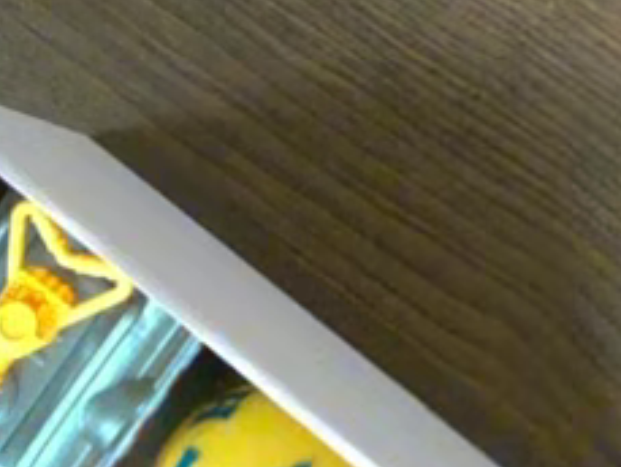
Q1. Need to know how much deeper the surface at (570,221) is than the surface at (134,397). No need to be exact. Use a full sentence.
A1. Depth-wise, the surface at (570,221) exceeds the surface at (134,397) by 6 cm.

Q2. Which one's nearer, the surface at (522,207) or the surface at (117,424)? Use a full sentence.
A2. Between the surface at (117,424) and the surface at (522,207), the nearer to the camera turns out to be the surface at (117,424).

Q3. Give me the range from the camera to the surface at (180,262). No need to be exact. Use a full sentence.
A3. The picture puts the surface at (180,262) at a depth of 15 cm.

